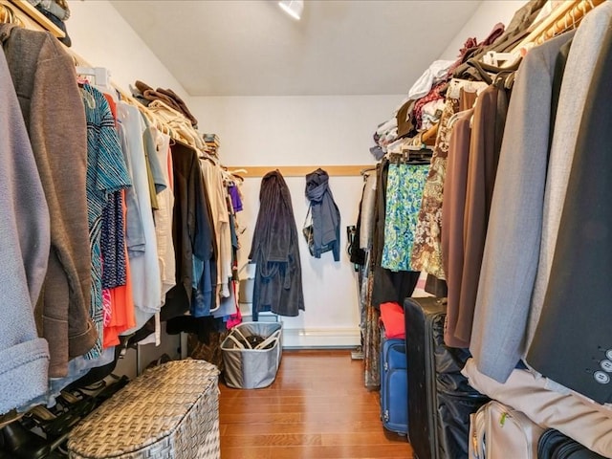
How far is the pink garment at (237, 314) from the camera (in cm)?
186.9
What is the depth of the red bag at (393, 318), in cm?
154.3
